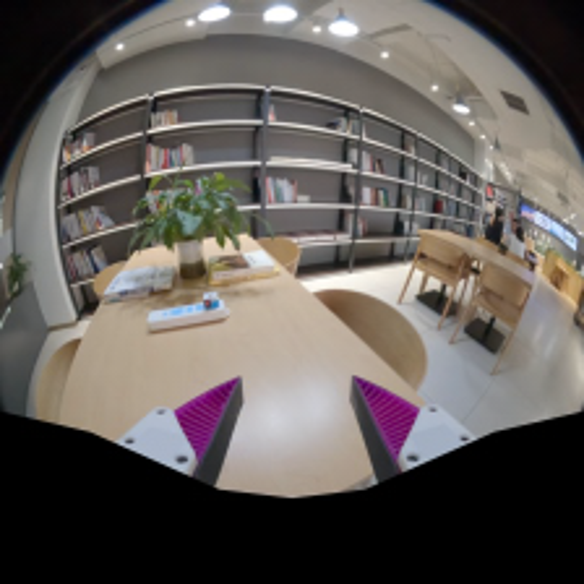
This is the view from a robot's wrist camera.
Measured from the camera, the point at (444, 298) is seven feet away.
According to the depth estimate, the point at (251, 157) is seven feet from the camera.
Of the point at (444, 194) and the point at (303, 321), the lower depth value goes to the point at (303, 321).
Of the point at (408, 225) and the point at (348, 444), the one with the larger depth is the point at (408, 225).
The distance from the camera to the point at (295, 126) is six feet.
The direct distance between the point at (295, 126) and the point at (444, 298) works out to eight feet.
